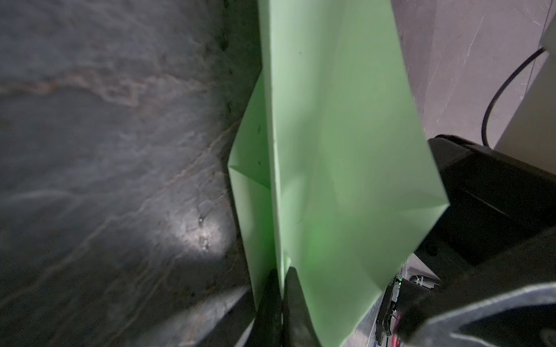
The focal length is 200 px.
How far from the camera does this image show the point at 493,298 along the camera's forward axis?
53mm

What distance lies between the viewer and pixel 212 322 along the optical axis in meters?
0.073

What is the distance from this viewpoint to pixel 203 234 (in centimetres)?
6.5

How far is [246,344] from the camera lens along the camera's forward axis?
0.208ft

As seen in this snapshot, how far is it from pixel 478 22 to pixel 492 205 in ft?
1.891

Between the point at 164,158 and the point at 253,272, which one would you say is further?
the point at 253,272

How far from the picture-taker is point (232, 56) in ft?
0.201

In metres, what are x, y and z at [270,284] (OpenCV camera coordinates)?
(-0.003, 0.044, 0.088)

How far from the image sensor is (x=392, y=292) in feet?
1.330

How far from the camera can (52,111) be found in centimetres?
3.7

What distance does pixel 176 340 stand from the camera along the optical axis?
2.52 inches

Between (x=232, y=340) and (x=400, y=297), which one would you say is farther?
(x=400, y=297)

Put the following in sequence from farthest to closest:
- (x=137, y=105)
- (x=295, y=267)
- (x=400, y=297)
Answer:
(x=400, y=297)
(x=295, y=267)
(x=137, y=105)

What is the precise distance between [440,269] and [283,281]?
0.098m

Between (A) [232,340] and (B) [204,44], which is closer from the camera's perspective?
(B) [204,44]

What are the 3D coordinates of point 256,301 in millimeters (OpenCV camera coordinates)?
(-9, 51, 88)

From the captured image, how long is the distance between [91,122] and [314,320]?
0.111 meters

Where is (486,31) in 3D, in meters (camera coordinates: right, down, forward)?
(0.458, -0.291, 0.423)

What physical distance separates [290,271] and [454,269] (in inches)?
3.65

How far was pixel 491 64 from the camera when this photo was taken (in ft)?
1.432

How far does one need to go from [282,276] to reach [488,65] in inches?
25.72

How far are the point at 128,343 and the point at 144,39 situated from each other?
0.069 metres

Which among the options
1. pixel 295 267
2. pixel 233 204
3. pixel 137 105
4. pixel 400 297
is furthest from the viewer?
pixel 400 297
